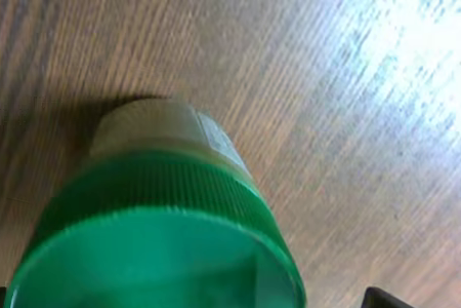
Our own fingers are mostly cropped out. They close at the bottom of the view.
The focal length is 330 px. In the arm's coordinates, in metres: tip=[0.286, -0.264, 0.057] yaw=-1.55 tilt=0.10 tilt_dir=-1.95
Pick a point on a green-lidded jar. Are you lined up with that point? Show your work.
Green-lidded jar: pixel (156, 285)
Spot straight below the gripper: (189, 305)
Gap right in the image ≈ -0.007 m
Gap up in the image ≈ 0.026 m
Image right, in the arm's axes = (cos(yaw), sin(yaw)) = (cos(-1.55), sin(-1.55)) = (0.021, -1.000)
Image up, in the arm's axes = (-sin(yaw), cos(yaw)) = (1.000, 0.021)
Move = gap right × image right + gap up × image up = -0.007 × (0.021, -1.000) + 0.026 × (1.000, 0.021) = (0.026, 0.008) m
Goal = tip + move = (0.286, -0.264) + (0.026, 0.008) = (0.312, -0.256) m
Distance to move = √(0.026² + 0.008²) = 0.027 m
Lined up (within 0.02 m)? 0.027 ≥ 0.02, so no
